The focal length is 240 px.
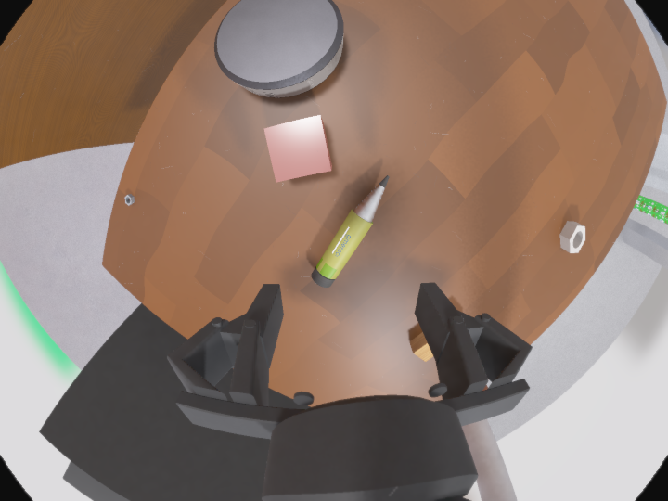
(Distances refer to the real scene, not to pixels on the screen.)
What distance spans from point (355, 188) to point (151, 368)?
54.5cm

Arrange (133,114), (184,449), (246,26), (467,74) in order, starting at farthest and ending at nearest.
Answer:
(133,114), (184,449), (467,74), (246,26)

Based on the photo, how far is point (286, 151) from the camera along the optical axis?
0.442 feet

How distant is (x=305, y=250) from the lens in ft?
0.649

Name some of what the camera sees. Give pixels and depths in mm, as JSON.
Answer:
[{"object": "nut", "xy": [130, 200], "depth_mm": 173}, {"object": "can", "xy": [279, 44], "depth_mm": 106}, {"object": "marker", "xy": [348, 237], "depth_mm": 173}, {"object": "cube", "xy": [298, 148], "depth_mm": 134}]

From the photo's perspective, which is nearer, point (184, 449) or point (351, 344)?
point (351, 344)

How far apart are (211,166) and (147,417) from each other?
0.485 m

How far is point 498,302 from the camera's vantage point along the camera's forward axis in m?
0.221

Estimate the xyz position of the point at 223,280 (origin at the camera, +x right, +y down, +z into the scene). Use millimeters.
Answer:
(-104, 28, 211)

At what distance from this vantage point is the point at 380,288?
21.2 cm

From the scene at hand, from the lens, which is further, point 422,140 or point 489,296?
point 489,296

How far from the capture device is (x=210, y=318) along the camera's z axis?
0.230 metres

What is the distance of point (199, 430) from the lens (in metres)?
0.352

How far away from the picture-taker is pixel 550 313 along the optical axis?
9.16 inches

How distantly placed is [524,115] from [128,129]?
73.7cm

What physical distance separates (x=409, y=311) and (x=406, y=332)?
2.8 centimetres

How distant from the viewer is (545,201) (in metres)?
0.175

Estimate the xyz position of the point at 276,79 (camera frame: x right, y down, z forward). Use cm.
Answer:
(-3.4, -10.1, 11.6)
